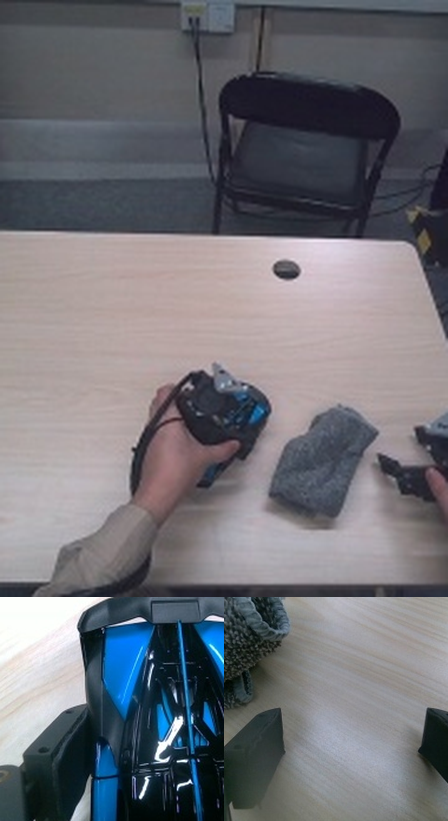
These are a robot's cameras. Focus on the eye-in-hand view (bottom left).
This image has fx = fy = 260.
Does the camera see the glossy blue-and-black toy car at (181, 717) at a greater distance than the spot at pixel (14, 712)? no
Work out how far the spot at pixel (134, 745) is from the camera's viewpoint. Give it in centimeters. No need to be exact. Somewhere near 8 cm.
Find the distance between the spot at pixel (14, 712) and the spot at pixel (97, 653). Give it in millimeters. roughly 62 mm
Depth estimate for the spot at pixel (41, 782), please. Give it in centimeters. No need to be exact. Around 7 cm.
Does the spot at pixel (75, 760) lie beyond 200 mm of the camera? no
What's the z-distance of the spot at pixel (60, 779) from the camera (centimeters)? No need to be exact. Depth: 7 cm.
